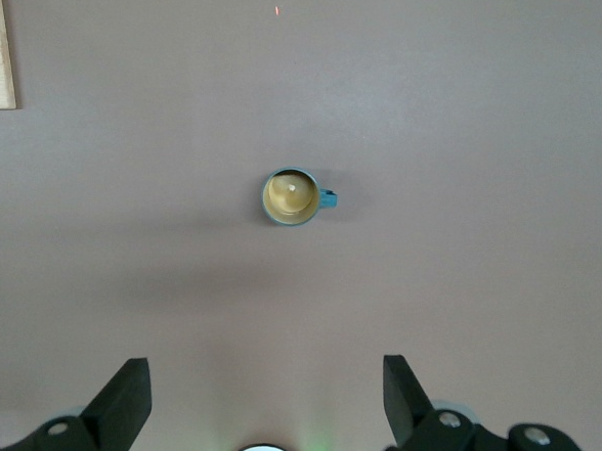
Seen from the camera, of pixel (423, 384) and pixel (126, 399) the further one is pixel (423, 384).
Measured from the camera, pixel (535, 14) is 23.3 inches away.
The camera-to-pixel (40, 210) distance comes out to 25.5 inches.
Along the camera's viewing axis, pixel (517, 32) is 23.5 inches out.
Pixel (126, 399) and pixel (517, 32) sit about 27.6 inches from each other.
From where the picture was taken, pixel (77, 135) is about 24.6 inches away.
